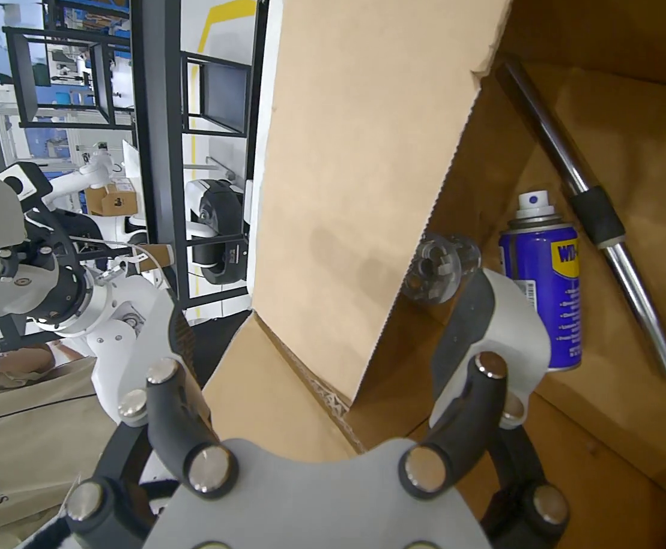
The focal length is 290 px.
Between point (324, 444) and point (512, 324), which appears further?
point (324, 444)

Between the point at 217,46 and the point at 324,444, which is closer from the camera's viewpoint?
the point at 324,444

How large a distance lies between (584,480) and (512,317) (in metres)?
0.188

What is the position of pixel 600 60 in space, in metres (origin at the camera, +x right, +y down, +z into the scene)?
(0.151, -0.119, 0.141)

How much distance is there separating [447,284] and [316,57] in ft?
0.551

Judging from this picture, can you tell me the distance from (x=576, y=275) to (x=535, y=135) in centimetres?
10.0

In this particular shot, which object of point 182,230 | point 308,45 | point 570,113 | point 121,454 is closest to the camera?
point 121,454

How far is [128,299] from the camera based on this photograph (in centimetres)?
34.0

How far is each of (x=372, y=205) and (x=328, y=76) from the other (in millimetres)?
65

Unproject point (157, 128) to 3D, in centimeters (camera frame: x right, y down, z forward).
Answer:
(-38.5, -31.6, 60.1)

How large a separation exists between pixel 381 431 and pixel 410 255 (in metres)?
0.121

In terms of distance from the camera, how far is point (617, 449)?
0.636 ft

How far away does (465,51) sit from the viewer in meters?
0.085

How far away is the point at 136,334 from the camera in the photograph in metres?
0.346

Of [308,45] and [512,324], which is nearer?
[512,324]

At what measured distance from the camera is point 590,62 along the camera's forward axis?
0.482 feet

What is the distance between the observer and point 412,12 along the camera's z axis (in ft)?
0.304

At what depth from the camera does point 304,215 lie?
16.9cm

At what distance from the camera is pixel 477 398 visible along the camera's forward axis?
0.071 meters

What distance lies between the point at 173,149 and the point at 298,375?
0.539 metres

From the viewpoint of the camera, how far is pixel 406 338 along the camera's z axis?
0.249 meters

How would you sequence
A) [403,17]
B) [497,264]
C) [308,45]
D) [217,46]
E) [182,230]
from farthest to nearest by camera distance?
[217,46]
[182,230]
[497,264]
[308,45]
[403,17]

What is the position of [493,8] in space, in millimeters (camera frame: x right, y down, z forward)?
(48, -79, 75)
